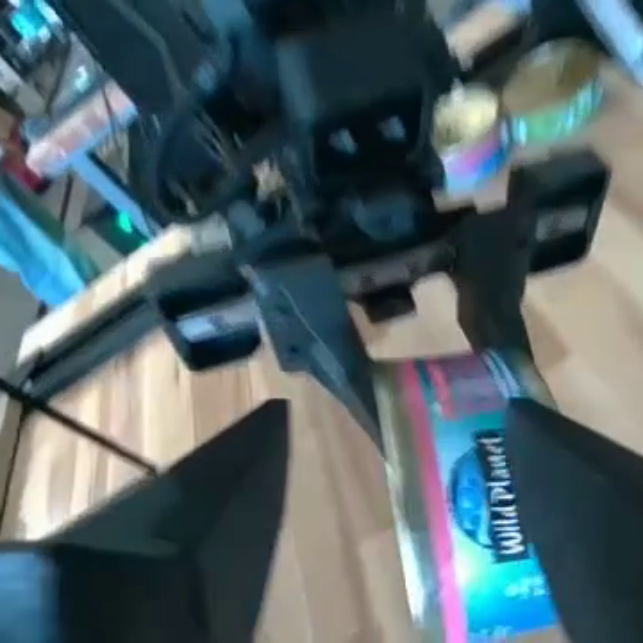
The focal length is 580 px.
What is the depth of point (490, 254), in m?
0.205
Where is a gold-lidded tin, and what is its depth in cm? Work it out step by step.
Location: (552, 91)
Edges: (504, 103), (598, 81)
Size in the image = sqrt((598 - 504)^2 + (103 - 81)^2) = 97 px
Actual size: about 7.5 cm
Distance = focal length * actual size / size in the image = 580 * 7.5 / 97 = 44.8 cm
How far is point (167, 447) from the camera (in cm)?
51.8
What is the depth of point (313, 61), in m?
0.184
